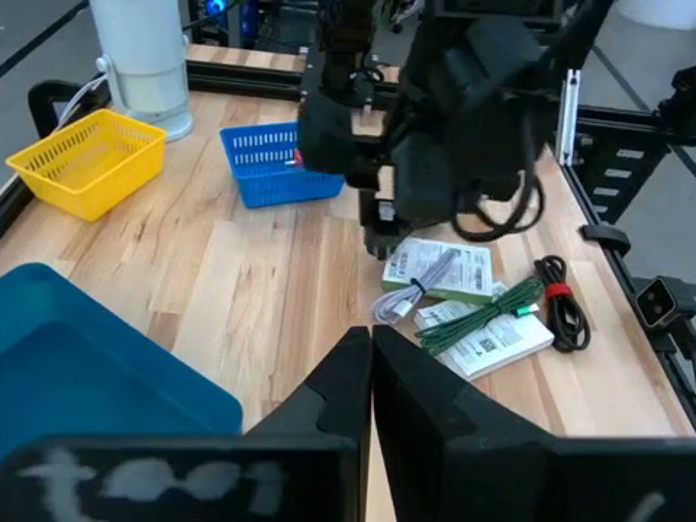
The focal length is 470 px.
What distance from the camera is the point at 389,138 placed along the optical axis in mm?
368

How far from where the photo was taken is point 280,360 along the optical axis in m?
0.442

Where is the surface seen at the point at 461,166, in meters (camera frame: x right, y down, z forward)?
(0.067, -0.056, 0.282)

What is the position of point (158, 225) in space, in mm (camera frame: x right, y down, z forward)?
(-225, -42, 550)

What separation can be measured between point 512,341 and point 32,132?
2.255m

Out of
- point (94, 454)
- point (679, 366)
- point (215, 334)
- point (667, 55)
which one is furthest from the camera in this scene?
point (667, 55)

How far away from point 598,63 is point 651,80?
0.359m

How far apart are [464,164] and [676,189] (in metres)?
2.629

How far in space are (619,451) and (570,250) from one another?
63.1cm

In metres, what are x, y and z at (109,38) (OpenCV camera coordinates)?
(-0.299, -0.279, 0.577)

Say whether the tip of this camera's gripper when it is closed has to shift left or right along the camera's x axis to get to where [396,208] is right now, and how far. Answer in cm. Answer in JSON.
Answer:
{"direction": "right", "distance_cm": 2.8}

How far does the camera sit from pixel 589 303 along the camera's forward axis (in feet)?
1.785

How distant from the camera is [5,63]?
2.393 meters

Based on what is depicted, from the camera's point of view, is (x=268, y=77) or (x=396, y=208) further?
(x=268, y=77)

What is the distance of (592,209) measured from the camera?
678 millimetres

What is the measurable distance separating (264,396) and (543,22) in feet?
1.145

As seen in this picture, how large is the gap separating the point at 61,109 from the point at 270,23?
227.0 cm

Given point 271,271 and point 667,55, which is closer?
point 271,271

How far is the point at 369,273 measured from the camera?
53.7cm

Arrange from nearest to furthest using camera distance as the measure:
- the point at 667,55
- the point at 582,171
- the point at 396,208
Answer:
1. the point at 396,208
2. the point at 582,171
3. the point at 667,55

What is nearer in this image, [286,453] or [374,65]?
[286,453]

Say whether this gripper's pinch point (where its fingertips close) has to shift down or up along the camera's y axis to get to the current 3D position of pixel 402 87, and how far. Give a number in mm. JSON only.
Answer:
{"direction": "up", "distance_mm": 147}

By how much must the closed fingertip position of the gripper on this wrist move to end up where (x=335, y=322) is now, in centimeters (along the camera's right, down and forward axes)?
(-1.9, 4.3, 37.3)

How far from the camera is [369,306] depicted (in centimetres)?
50.2

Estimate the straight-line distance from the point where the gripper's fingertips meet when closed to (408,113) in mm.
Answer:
262

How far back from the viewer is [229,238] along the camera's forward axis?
0.548m

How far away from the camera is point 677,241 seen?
6.809 ft
